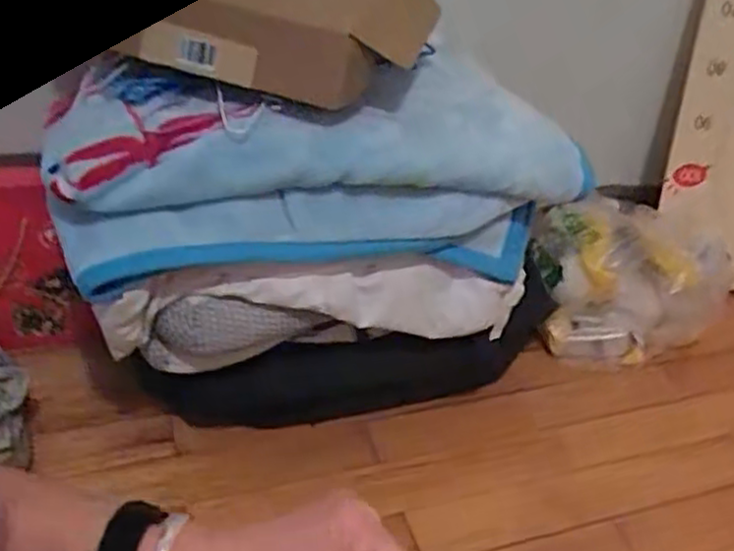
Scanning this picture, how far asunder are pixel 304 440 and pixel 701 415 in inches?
26.92

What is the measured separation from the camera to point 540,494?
3.667ft

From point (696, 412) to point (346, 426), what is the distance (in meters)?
0.61

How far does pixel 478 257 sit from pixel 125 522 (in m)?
0.70

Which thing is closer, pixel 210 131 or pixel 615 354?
pixel 210 131

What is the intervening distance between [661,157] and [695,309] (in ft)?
1.31

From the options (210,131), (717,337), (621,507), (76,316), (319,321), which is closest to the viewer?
(210,131)

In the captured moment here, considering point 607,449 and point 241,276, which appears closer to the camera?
point 241,276

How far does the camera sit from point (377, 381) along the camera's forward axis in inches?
47.03

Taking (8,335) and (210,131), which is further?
(8,335)

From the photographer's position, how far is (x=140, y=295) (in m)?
0.87

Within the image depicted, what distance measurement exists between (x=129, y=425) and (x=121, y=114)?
1.637ft

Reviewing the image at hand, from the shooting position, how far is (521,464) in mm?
1160

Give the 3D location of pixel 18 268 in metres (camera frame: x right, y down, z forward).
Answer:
(-0.570, -0.012, 1.198)

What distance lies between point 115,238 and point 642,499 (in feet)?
2.82

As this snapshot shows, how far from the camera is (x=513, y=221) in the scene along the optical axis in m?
0.99

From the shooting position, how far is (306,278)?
920mm

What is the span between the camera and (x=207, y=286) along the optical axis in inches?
36.11

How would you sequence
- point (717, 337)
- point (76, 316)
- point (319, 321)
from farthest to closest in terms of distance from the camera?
point (717, 337), point (76, 316), point (319, 321)

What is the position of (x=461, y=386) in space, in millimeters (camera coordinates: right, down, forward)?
(162, 189, 1251)

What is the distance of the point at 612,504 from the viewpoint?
1.12 m

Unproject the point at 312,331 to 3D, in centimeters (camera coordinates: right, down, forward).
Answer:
(-7.7, 7.8, 103.4)

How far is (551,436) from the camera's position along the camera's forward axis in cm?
121.2
